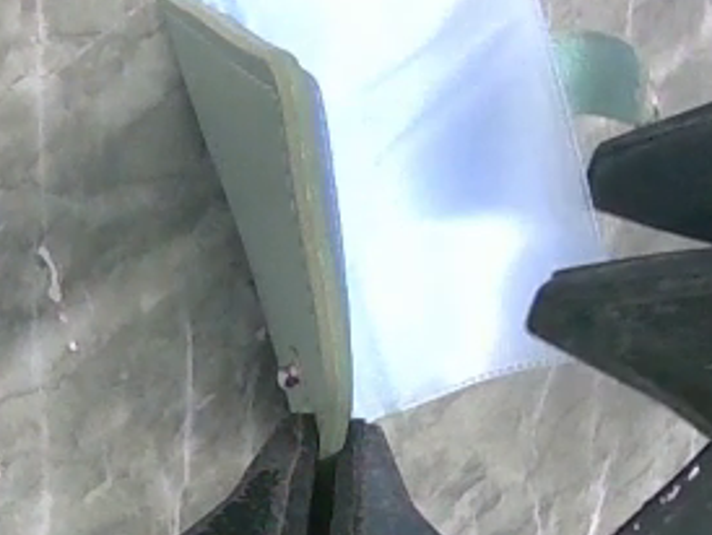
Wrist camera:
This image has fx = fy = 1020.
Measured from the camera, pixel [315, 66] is 20cm away.
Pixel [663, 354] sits 17cm from the camera.
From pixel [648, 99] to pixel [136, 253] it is 15cm.
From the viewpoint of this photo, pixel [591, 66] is 25cm away.
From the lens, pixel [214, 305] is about 20cm away.
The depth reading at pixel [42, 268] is 18cm.
